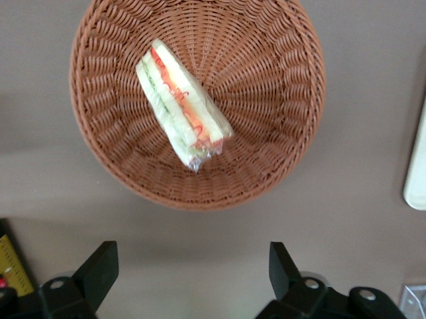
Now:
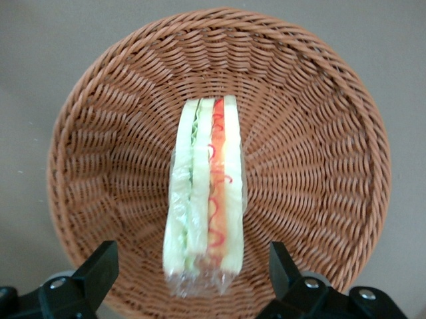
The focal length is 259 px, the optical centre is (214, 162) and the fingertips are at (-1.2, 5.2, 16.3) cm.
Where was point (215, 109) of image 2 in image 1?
[153, 57]
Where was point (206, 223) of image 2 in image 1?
[189, 126]
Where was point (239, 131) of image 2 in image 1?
[177, 59]
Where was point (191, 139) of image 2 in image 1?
[153, 88]
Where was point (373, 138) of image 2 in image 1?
out of view
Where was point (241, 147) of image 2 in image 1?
[184, 69]
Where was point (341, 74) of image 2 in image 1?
out of view
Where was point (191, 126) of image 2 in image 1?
[148, 81]
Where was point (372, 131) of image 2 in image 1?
out of view
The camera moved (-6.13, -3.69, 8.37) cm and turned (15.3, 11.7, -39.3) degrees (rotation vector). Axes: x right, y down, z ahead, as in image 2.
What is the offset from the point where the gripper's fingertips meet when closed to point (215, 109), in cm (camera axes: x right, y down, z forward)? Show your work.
Same point in image 1: (153, 57)
Lens distortion: small
Without the rotation = (153, 57) rotated by (-15.3, -11.7, 39.3) degrees = (162, 93)
Shift in x = 162 − 215 = -53 px
Pixels from centre = 162 − 214 = -52 px
Depth = (focal length × move right − pixels from centre × move ahead) / shift = (259 × (-6.13) − (-52) × 8.37) / (-53) = (-1587.67 − (-435.24)) / (-53) = -1152.43 / (-53) = 21.7 cm
Right of the camera = (x − centre x) × depth / focal length = (215 − 214) × 21.7 / 259 = 0.1 cm
Down from the camera = (y − centre y) × depth / focal length = (109 − 162) × 21.7 / 259 = -4.4 cm
From the fingertips = (right, down, depth) − fingertips = (0.1, -4.4, 21.7) − (-1.2, 5.2, 16.3) = (1.3, -9.6, 5.4) cm
Between the fingers? no
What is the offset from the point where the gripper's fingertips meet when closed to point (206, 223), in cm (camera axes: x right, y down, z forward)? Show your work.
Same point in image 1: (189, 126)
Lens distortion: small
Without the rotation = (189, 126) rotated by (-15.3, -11.7, 39.3) degrees = (145, 165)
Shift in x = 145 − 206 = -61 px
Pixels from centre = 145 − 214 = -69 px
Depth = (focal length × move right − pixels from centre × move ahead) / shift = (259 × (-6.13) − (-69) × 8.37) / (-61) = (-1587.67 − (-577.53)) / (-61) = -1010.14 / (-61) = 16.6 cm
Right of the camera = (x − centre x) × depth / focal length = (206 − 214) × 16.6 / 259 = -0.5 cm
Down from the camera = (y − centre y) × depth / focal length = (223 − 162) × 16.6 / 259 = 3.9 cm
From the fingertips = (right, down, depth) − fingertips = (-0.5, 3.9, 16.6) − (-1.2, 5.2, 16.3) = (0.7, -1.3, 0.3) cm
Between the fingers? maybe
